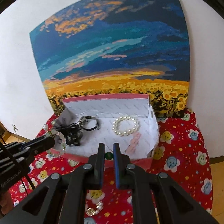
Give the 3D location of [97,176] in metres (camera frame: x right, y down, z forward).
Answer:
(-0.010, 0.048, 0.068)

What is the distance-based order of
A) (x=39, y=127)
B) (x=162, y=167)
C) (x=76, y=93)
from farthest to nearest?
(x=39, y=127)
(x=76, y=93)
(x=162, y=167)

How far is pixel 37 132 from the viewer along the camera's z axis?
728mm

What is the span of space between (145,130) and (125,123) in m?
0.062

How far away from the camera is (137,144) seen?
0.241m

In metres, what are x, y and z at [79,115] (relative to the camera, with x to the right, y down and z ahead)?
(-0.114, 0.014, 0.364)

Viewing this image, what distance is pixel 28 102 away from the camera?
19.96 inches

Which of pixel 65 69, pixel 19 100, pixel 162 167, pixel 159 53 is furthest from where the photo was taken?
pixel 19 100

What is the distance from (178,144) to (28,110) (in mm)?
829

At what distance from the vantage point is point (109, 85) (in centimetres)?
28.8

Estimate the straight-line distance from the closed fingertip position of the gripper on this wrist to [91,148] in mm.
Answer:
145

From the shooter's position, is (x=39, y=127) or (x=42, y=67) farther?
(x=39, y=127)

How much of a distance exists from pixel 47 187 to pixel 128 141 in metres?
0.222

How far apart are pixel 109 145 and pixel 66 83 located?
23.6cm

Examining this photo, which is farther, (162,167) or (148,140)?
(148,140)

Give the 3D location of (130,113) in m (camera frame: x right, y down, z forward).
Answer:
(0.056, 0.005, 0.314)

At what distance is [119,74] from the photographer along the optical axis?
0.262m

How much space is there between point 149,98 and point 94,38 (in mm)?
209

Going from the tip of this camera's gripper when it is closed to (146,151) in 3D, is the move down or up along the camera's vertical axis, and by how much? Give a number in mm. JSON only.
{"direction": "down", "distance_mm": 43}

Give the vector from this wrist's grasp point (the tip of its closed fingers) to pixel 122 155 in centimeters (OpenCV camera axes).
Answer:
(1.3, -0.4, -3.2)

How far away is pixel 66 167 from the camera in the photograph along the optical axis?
8.72 inches

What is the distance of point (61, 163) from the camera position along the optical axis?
23.2 cm

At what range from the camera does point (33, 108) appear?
0.527 metres

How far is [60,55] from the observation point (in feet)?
0.858

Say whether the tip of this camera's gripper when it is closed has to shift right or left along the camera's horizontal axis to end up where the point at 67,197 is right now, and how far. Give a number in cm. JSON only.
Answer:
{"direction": "left", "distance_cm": 2.2}

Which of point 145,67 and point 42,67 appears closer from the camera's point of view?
point 145,67

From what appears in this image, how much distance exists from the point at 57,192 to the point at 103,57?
0.277m
